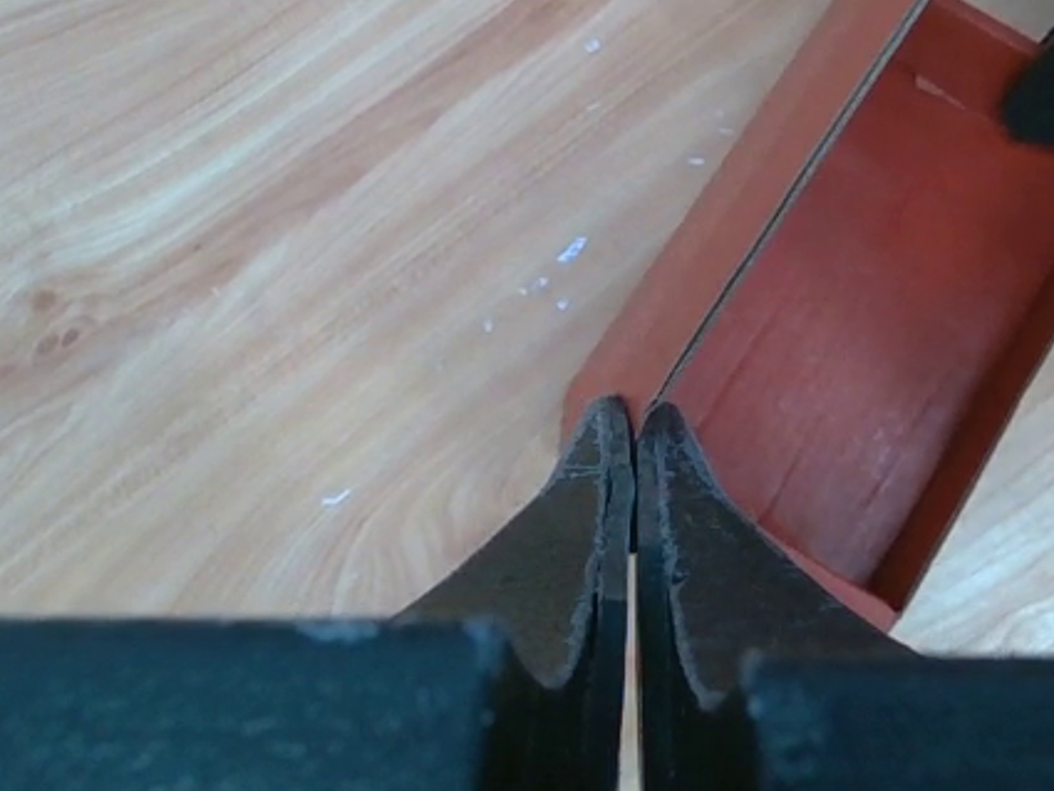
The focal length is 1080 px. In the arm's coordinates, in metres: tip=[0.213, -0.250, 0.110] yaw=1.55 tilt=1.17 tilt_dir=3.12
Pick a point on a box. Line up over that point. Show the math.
Box: pixel (889, 264)
Going straight down, the gripper lands at: (632, 493)
Error right in the image ≈ 0.060 m
Error up in the image ≈ 0.054 m
Image right, in the arm's axes = (cos(yaw), sin(yaw)) = (cos(1.55), sin(1.55)) = (0.021, 1.000)
Image up, in the arm's axes = (-sin(yaw), cos(yaw)) = (-1.000, 0.021)
Move = error right × image right + error up × image up = 0.060 × (0.021, 1.000) + 0.054 × (-1.000, 0.021) = (-0.053, 0.061) m
Goal = tip + move = (0.213, -0.250) + (-0.053, 0.061) = (0.160, -0.189) m
Distance to move = √((-0.053)² + 0.061²) = 0.081 m
Lined up before the move (within 0.02 m)? 0.081 ≥ 0.02, so no
